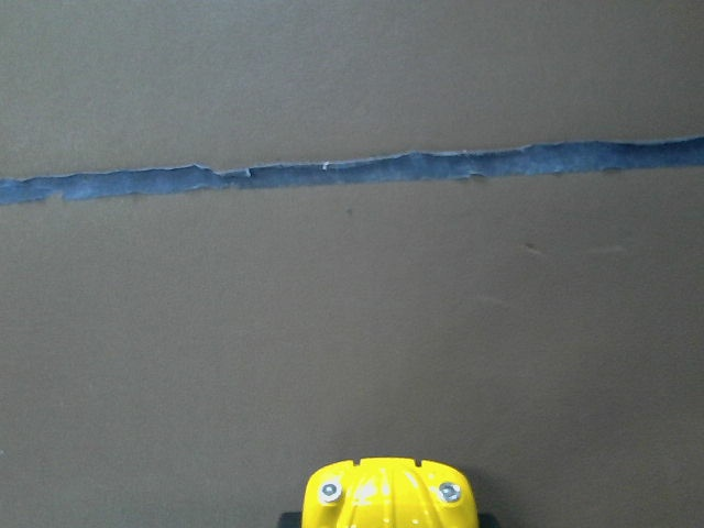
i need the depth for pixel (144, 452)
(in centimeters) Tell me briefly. The picture puts pixel (144, 452) at a depth of 17.0 cm.
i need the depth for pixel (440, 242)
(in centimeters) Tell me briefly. The picture puts pixel (440, 242) at a depth of 16.3 cm.
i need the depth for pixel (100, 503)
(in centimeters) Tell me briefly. The picture puts pixel (100, 503) at a depth of 17.1 cm.
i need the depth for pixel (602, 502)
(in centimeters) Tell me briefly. The picture puts pixel (602, 502) at a depth of 15.3 cm.
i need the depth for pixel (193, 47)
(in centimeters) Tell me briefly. The picture puts pixel (193, 47) at a depth of 17.7 cm.
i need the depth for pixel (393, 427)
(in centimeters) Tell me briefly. The picture puts pixel (393, 427) at a depth of 16.1 cm.
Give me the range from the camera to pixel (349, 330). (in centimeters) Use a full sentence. Seen from the camera, pixel (349, 330) lies at a depth of 16.5 cm.
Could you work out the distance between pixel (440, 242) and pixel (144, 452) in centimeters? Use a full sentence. Pixel (144, 452) lies at a distance from pixel (440, 242) of about 12.0 cm.
